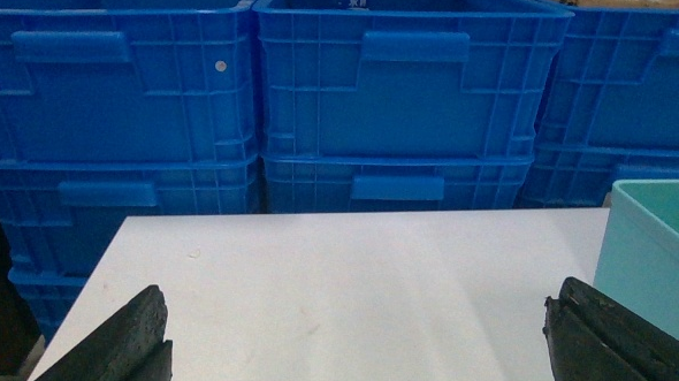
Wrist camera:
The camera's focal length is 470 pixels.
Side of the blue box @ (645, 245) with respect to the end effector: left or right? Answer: Right.
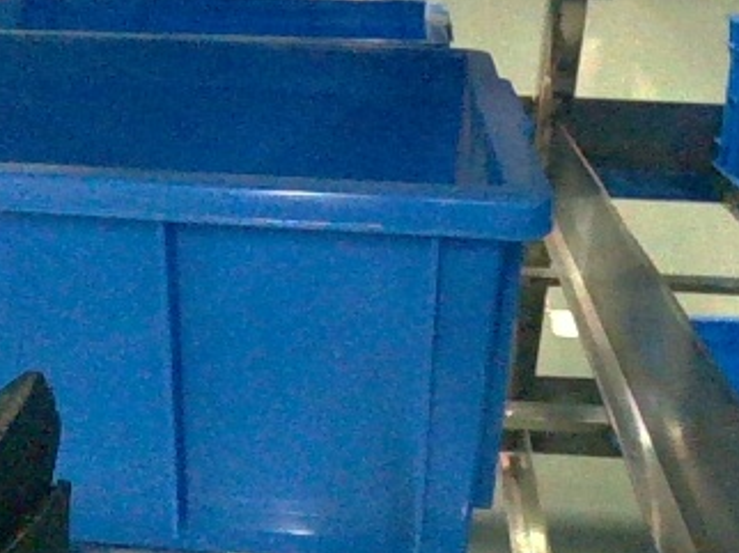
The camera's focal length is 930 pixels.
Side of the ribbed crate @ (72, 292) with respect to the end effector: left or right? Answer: Left.
